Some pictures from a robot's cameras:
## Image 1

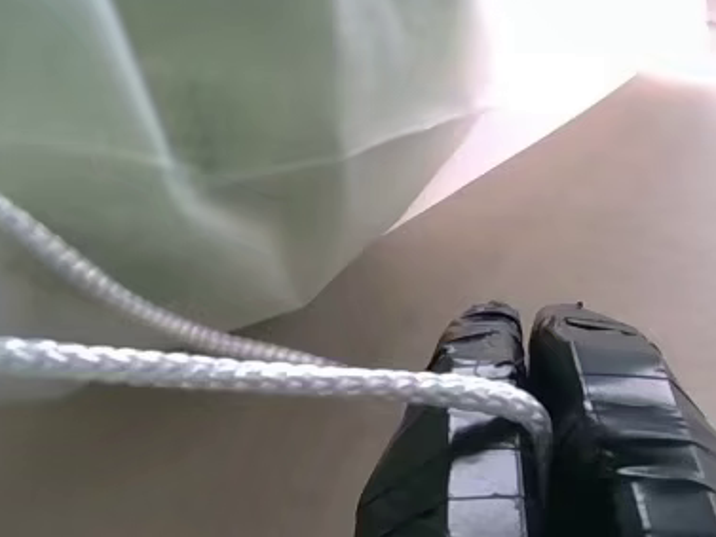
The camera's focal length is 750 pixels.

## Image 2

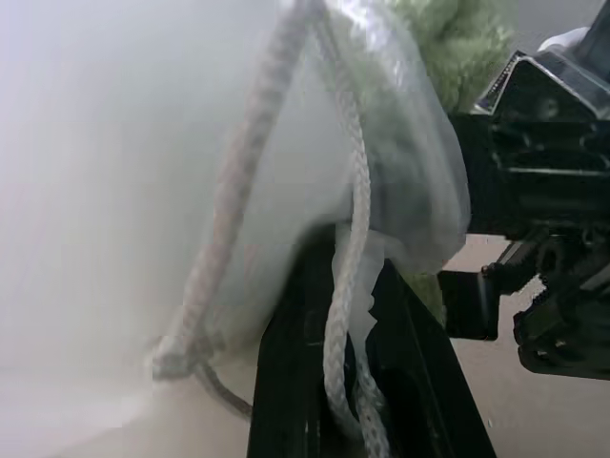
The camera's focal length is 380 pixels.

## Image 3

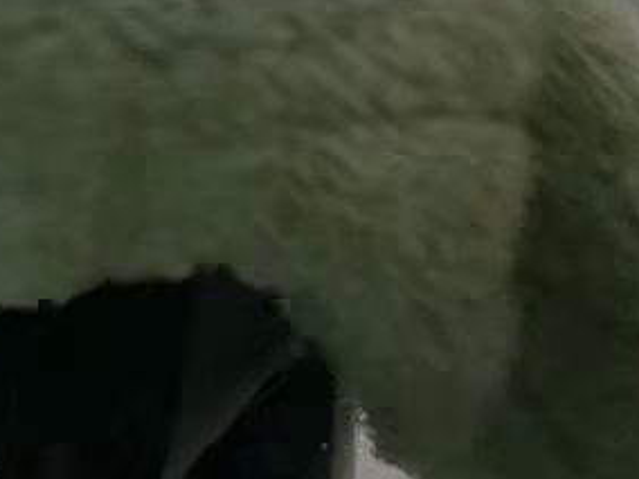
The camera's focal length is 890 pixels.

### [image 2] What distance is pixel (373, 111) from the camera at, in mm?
Pixel (373, 111) appears at a camera distance of 77 mm.

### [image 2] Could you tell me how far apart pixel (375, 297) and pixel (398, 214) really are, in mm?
As the crow flies, pixel (375, 297) to pixel (398, 214) is 25 mm.

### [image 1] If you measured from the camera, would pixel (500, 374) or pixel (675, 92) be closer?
Pixel (500, 374) and pixel (675, 92) differ in depth, and the closer of them is pixel (500, 374).

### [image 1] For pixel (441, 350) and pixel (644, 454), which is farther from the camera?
Between pixel (441, 350) and pixel (644, 454), the one lying at greater depth is pixel (441, 350).

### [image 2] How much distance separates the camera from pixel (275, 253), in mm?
Seen from the camera, pixel (275, 253) lies at a depth of 68 mm.

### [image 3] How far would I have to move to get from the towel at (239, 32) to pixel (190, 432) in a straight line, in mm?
The estimated distance from pixel (190, 432) to the towel at (239, 32) is 40 mm.

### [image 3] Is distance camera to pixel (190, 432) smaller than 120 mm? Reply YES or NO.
YES.

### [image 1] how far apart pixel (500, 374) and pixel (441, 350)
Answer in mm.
The real-world distance between pixel (500, 374) and pixel (441, 350) is approximately 12 mm.

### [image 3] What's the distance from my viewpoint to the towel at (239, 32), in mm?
The depth of the towel at (239, 32) is 54 mm.

